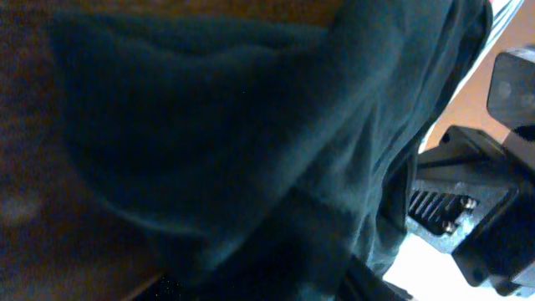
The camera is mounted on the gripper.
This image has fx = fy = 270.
Q: How far is the navy cloth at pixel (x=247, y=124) from where the picture was taken? Give it in millimetres. Number only.
A: 72
Q: Compute the x-y correction (tool frame, no approach) needed to point the gripper at the navy cloth. Give it in millimetres. Number only. Use signs: + is right and up.
A: (-4, 47)
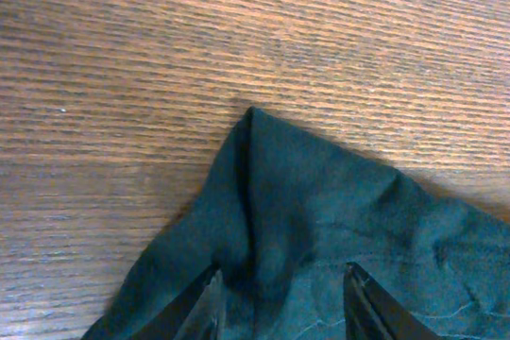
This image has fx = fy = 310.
Q: How far is the dark garment at pixel (x=302, y=209) from where the picture was taken? Give it in millimetres. Number only.
A: 105
Q: Compute the x-y correction (tool frame, no approach) needed to point the gripper at the dark garment at pixel (x=302, y=209). Give it in millimetres. Number only. Count right and up as positive.
A: (7, 14)
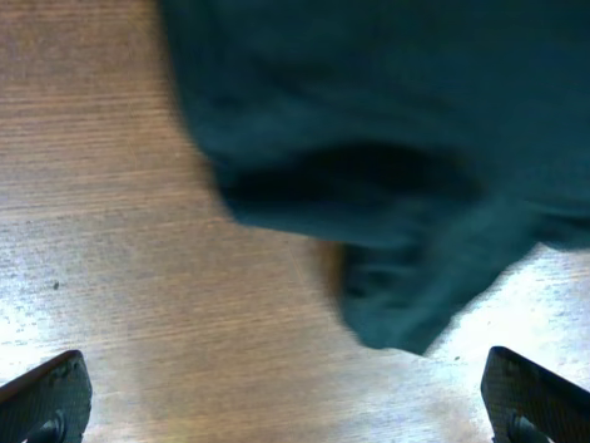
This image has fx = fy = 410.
Q: How far is the dark garment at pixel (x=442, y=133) from where the picture was taken? Give it in millimetres. Number only.
A: 175
Q: Compute the x-y correction (tool frame, no approach) needed to point the gripper at the dark garment. Give it in millimetres. Number only. Positive means right and up.
A: (67, 31)
